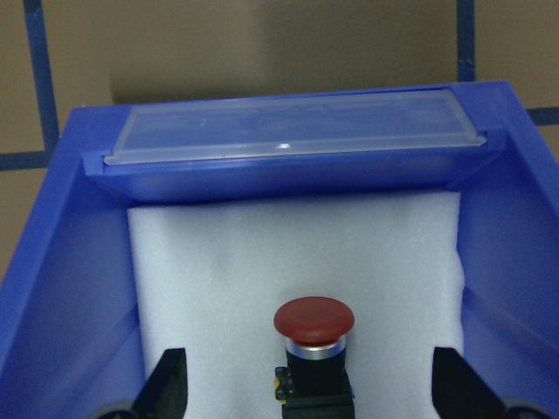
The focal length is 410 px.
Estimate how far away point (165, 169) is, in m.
0.169
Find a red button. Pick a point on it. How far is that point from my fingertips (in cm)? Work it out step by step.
Where the fingertips would meet: pixel (313, 356), depth: about 16.0 cm
Red button: pixel (311, 320), depth: about 18.3 cm
Ahead = object depth - fingertip depth = 18.3 - 16.0 = 2.3 cm
Right of the fingertips: about 0.1 cm
Down from the fingertips: about -0.8 cm
Straight-line distance = sqrt(ahead^2 + right^2 + down^2) = sqrt(2.3^2 + 0.1^2 + (-0.8)^2) = 2.4 cm
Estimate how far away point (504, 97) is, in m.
0.184
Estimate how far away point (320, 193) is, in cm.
20.0
